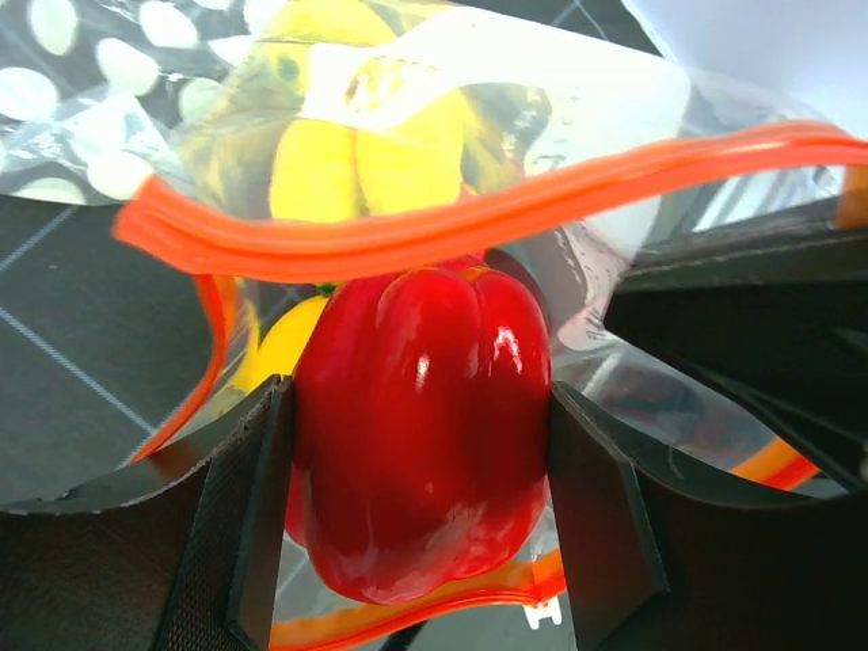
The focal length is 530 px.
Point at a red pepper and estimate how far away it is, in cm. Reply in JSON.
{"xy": [423, 372], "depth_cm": 11.2}
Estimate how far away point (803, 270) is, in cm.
7.2
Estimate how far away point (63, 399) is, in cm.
26.4
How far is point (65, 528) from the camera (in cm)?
4.9
